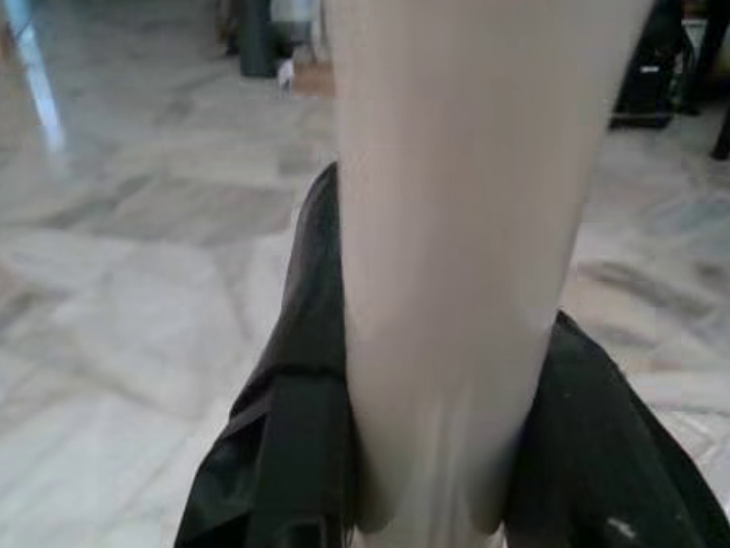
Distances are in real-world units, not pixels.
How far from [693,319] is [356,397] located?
1.311 metres

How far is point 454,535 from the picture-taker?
83 mm

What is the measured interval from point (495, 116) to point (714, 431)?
3.650 feet

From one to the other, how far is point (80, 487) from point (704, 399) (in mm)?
962

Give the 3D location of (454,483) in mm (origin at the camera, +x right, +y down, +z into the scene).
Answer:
(10, 24, 75)

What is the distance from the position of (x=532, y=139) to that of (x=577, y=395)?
2.6cm

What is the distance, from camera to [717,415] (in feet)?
3.394

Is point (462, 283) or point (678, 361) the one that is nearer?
point (462, 283)

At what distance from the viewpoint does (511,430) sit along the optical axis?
0.228 ft

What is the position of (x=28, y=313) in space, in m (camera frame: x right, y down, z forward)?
(-0.613, 0.071, 1.208)

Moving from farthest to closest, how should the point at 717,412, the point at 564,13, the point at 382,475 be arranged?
the point at 717,412, the point at 382,475, the point at 564,13

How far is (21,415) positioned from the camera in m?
1.011

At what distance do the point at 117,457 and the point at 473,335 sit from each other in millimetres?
999

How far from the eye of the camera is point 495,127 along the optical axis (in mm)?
61

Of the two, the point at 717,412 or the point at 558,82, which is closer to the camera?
the point at 558,82

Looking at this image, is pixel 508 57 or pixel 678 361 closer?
pixel 508 57

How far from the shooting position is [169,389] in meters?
1.059

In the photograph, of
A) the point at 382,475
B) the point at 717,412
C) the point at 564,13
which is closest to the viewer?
the point at 564,13

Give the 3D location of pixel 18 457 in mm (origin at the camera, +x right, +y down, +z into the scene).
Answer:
(-498, 264, 952)

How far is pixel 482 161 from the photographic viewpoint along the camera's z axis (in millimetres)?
63

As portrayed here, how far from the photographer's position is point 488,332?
61 millimetres

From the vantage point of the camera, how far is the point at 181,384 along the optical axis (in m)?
1.069
